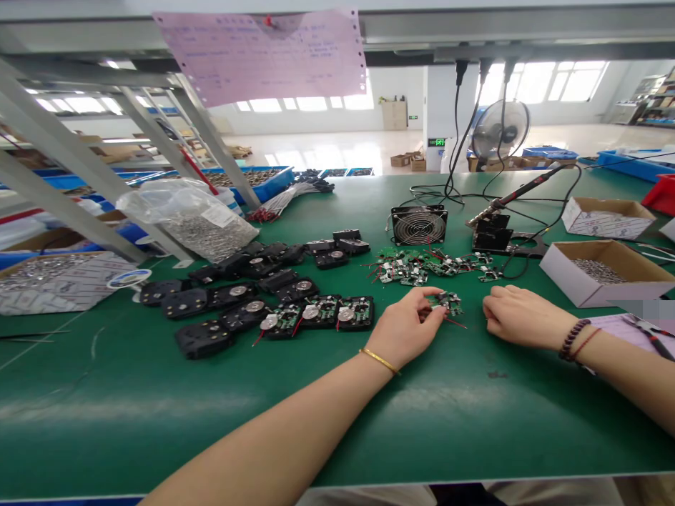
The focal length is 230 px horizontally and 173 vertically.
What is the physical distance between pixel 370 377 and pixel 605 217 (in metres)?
0.630

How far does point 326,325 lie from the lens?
372 mm

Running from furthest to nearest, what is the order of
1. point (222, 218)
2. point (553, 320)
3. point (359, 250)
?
1. point (222, 218)
2. point (359, 250)
3. point (553, 320)

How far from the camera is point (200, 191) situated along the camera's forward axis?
1.949 ft

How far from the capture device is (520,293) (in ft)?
0.881

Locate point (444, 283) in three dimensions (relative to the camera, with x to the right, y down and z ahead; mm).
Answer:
(194, 78, 395)

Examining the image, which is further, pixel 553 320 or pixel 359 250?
pixel 359 250

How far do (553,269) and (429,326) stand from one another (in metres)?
0.287

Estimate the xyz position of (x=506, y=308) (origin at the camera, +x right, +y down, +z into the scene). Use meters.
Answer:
(0.220, 0.100, 0.258)

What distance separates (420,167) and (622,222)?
10.706ft

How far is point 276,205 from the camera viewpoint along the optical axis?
0.829 meters

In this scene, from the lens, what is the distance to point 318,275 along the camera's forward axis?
51.9 centimetres

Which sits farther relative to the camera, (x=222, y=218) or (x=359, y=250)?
(x=222, y=218)

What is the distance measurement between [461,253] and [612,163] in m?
1.024

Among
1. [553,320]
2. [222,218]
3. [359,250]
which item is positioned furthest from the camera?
[222,218]

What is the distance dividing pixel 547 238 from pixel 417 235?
1.148 ft

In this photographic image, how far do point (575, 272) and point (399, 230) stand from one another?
343 mm

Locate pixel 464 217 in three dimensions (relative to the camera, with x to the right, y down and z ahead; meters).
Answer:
(0.389, -0.149, 0.642)

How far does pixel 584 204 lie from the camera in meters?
0.437

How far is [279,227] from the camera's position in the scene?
0.823 m

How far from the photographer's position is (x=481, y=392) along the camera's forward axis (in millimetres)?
240

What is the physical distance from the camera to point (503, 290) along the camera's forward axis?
11.57 inches
